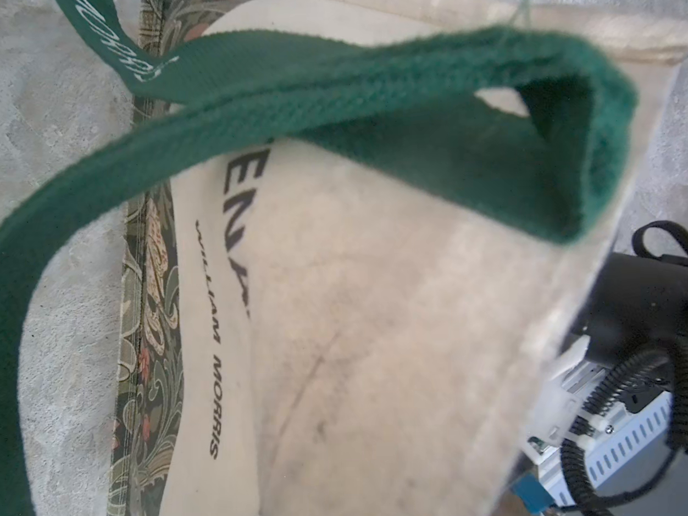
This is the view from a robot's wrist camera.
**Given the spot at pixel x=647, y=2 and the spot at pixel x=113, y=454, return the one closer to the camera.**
spot at pixel x=113, y=454

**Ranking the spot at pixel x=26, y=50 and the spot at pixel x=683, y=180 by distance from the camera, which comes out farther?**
spot at pixel x=683, y=180

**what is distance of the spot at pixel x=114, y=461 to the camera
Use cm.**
28

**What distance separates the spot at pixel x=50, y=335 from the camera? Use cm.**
26

